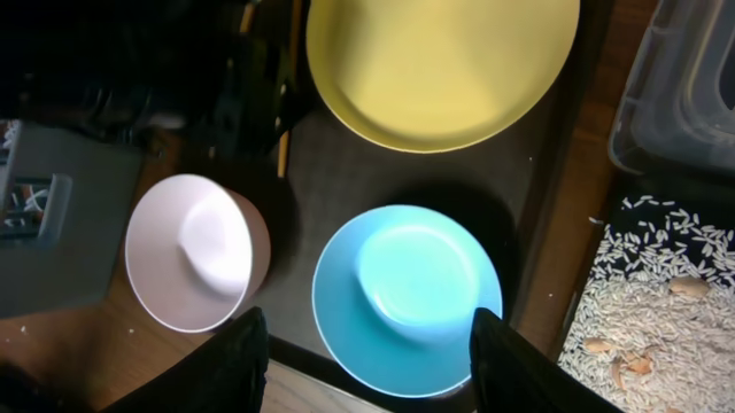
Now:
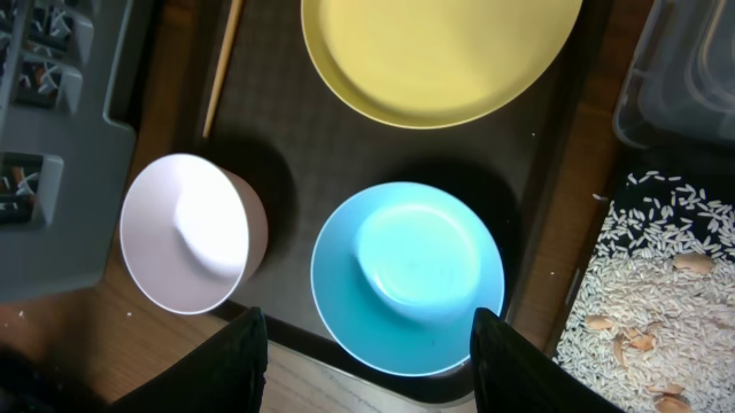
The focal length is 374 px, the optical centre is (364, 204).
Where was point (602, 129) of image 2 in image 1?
[597, 154]
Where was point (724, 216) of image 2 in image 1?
[717, 240]
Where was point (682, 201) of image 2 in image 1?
[676, 225]
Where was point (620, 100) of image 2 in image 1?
[614, 127]
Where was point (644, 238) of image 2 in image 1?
[640, 261]
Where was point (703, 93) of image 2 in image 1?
[690, 125]
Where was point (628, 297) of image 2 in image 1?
[625, 320]
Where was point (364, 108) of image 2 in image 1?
[366, 131]
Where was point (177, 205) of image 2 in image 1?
[182, 224]
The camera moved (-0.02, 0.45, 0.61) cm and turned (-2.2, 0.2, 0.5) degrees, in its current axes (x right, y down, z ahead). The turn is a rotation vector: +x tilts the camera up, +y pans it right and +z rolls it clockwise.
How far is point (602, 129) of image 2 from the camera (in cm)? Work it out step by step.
Match in image 1: (597, 154)
Lens distortion: small
Corrected for the turn = (597, 154) rotated by (2.2, -0.2, -0.5) degrees = (596, 137)
Disparity in y = 137 - 129 = 8 px, too small to triangulate
Depth ≈ 23.6 cm
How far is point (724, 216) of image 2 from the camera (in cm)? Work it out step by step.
Match in image 1: (717, 240)
Lens distortion: small
Corrected for the turn = (717, 240) rotated by (2.2, -0.2, -0.5) degrees = (714, 222)
Disparity in x = 714 - 724 = -10 px
Pixels from centre = 714 - 364 = 350 px
Depth = (focal length · move right - pixels from centre · move ahead) / disparity = (374 · (-0.02) - 350 · 0.61) / (-10) = (-7.48 - 213.5) / (-10) = -220.98 / (-10) = 22.1 cm
